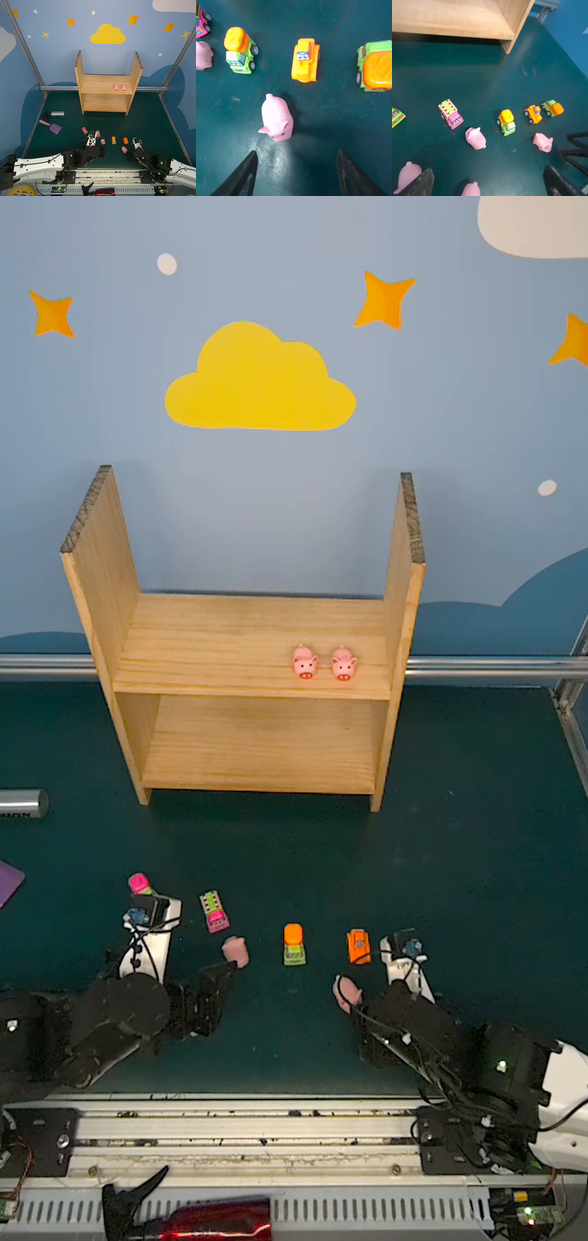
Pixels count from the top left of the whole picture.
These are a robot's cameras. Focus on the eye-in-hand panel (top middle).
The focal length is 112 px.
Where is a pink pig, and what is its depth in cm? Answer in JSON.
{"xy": [277, 119], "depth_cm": 11.1}
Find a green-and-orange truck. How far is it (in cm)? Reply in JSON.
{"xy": [379, 67], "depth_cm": 9.2}
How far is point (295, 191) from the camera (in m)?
0.120
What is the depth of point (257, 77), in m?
0.161
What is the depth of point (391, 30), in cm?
12.9
